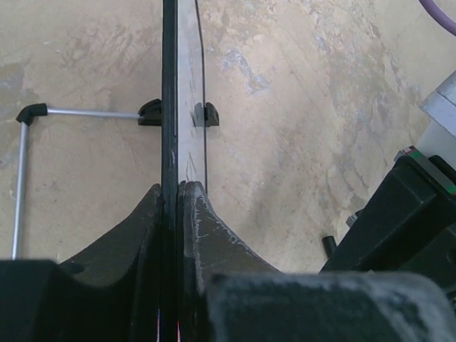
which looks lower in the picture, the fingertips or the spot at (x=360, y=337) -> In the picture, the spot at (x=360, y=337) appears lower than the fingertips.
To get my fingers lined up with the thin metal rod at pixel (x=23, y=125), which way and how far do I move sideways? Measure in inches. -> For the thin metal rod at pixel (x=23, y=125): 5.3 inches left.
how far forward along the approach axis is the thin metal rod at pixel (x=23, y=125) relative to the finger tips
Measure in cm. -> 13.1 centimeters or so.
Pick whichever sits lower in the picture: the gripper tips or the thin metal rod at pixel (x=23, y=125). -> The gripper tips are lower in the picture.
